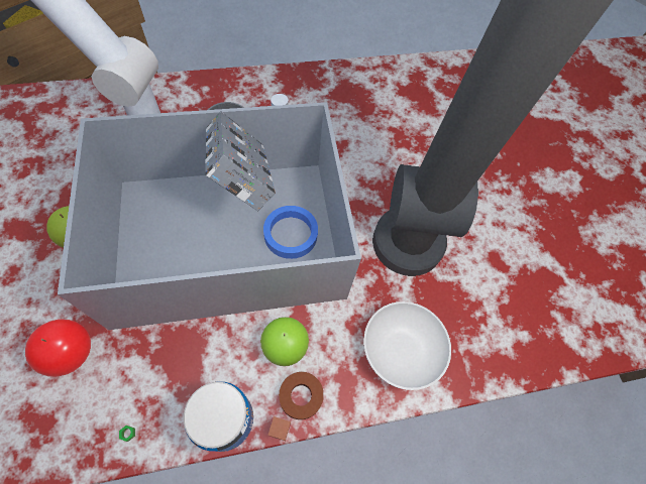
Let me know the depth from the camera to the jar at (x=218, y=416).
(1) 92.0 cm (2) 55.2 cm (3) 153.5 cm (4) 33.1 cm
2
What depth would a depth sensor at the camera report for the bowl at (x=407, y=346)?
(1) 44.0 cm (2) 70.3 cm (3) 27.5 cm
2
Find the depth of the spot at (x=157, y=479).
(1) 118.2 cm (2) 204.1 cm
1
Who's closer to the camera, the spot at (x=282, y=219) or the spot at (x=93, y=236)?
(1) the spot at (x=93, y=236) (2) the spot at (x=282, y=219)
1
